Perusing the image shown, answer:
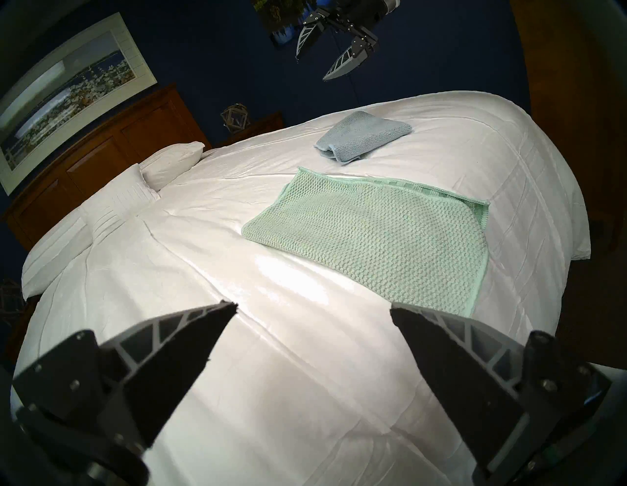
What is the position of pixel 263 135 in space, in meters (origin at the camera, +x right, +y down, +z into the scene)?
(-0.203, -0.445, 0.978)

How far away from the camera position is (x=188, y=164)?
124.3 cm

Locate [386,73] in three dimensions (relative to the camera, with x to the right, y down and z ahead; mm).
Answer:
(409, -916, 1191)

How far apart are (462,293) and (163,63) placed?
93.39 inches

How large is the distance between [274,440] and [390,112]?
0.591 metres

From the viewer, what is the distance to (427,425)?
15.9cm

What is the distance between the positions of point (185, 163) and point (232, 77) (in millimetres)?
1142

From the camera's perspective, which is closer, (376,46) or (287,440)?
(287,440)

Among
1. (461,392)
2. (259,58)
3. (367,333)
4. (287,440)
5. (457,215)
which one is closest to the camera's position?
(461,392)

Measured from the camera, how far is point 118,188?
98.8cm

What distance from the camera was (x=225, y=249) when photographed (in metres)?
0.321

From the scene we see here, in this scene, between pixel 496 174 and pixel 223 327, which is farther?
pixel 496 174

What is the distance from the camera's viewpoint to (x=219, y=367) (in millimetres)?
182

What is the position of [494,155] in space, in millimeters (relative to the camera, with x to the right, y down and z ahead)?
(252, -119, 296)

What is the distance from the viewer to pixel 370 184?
29.2 cm

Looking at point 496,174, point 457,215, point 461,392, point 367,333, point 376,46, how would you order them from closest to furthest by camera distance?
point 461,392
point 367,333
point 457,215
point 496,174
point 376,46

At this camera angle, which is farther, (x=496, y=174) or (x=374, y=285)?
(x=496, y=174)

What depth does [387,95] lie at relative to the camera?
1.274 metres

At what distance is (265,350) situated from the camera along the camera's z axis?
0.602ft

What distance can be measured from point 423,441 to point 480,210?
0.211 meters

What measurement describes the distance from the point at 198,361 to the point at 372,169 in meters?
0.310

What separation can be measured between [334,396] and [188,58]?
237.7cm

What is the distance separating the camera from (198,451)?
0.136 m
